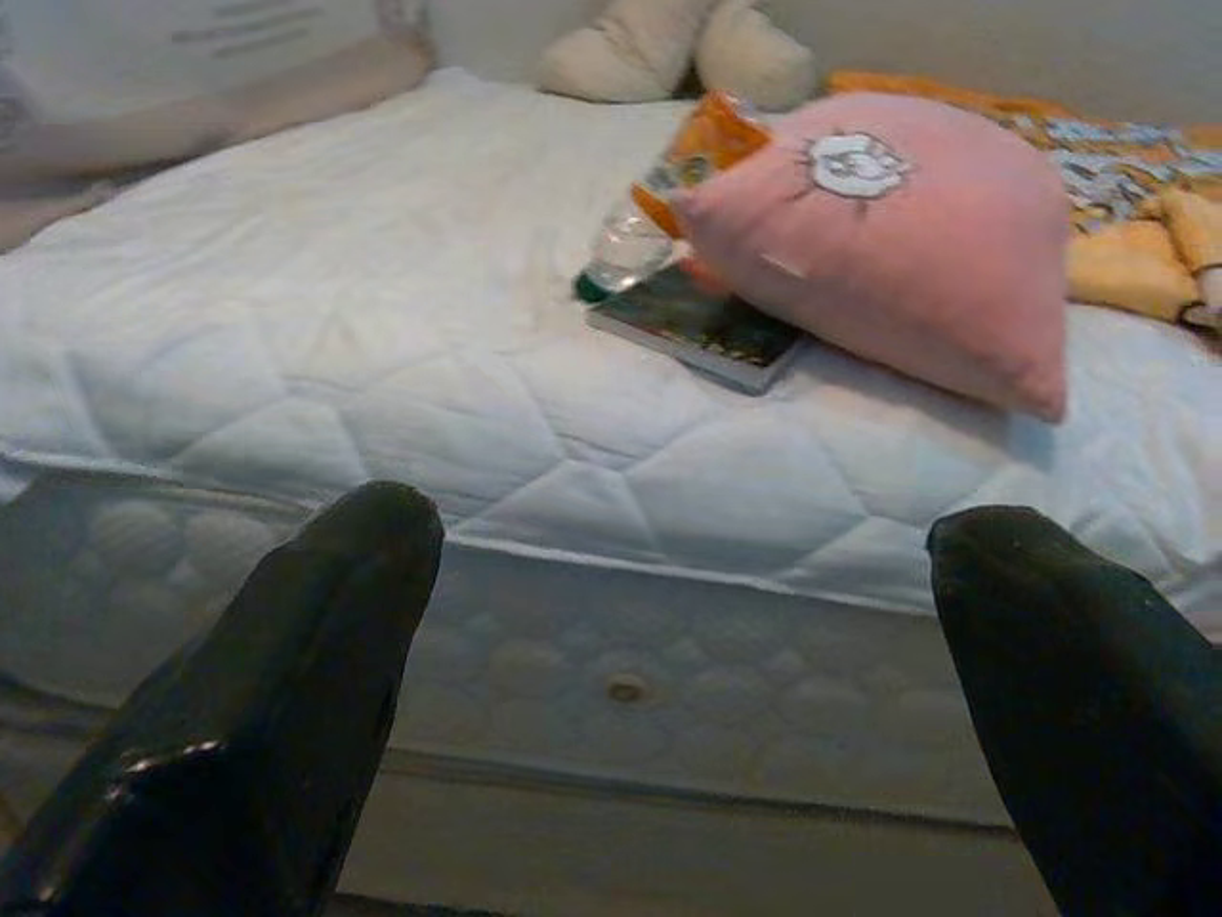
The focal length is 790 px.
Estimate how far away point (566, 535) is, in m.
0.478
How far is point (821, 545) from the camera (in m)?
0.473
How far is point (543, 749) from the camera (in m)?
0.581
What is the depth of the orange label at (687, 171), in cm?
51.2
